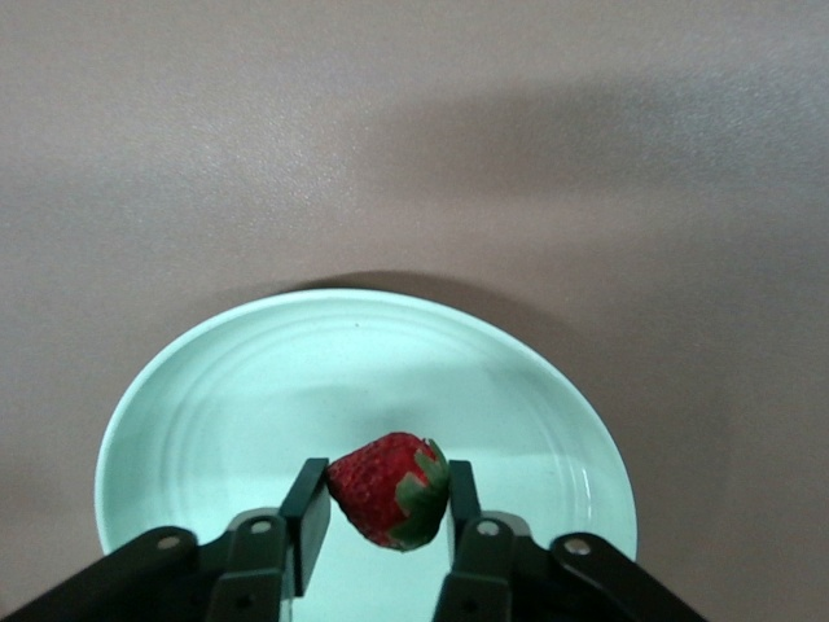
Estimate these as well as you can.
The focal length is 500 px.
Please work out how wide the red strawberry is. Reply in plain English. The breadth of the red strawberry is about 1.2 inches.
